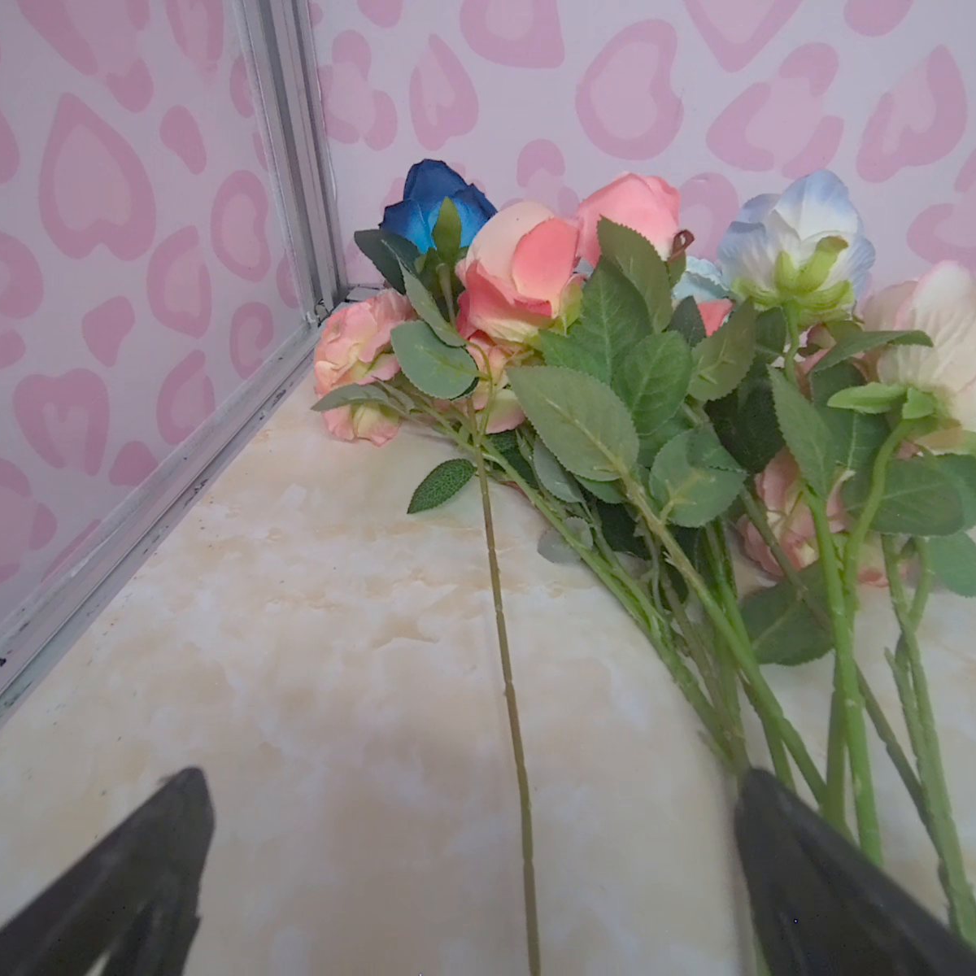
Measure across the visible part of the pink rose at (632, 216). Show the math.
True size ≈ 5.0 cm
Edges: (576, 223), (679, 212)
Apparent size = √((679 - 576)² + (223 - 212)²) = 104 px
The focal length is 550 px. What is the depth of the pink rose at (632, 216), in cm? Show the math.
Distance = focal length × true size / apparent size = 550 × 5.0 / 104 = 26.4 cm
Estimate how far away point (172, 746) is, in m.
0.199
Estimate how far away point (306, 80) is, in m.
0.400
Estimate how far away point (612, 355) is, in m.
0.260
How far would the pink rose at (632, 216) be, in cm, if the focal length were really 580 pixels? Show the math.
Distance = focal length × true size / apparent size = 580 × 5.0 / 104 = 27.9 cm
